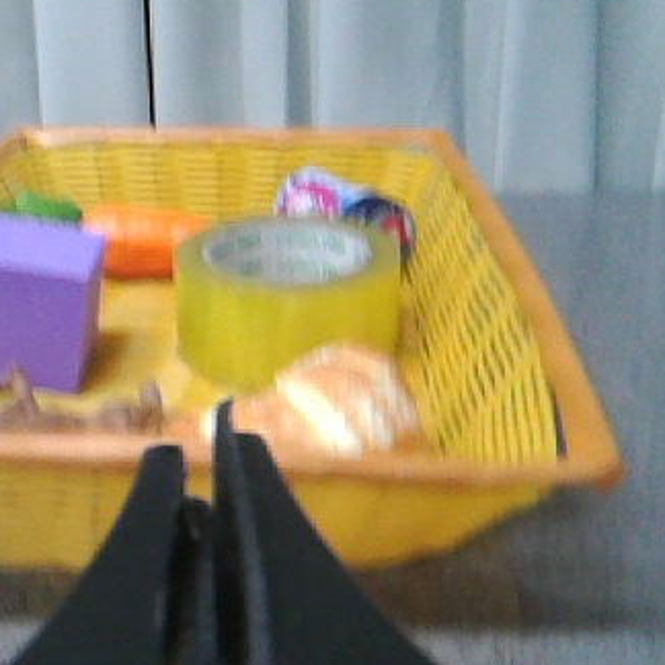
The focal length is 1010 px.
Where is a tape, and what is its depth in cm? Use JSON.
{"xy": [269, 286], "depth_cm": 44.9}
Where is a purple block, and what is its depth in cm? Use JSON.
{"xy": [27, 274], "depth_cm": 44.3}
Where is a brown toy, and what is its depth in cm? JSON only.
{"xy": [19, 417], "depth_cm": 37.5}
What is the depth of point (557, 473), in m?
0.284
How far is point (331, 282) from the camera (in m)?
0.452
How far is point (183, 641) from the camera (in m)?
0.083
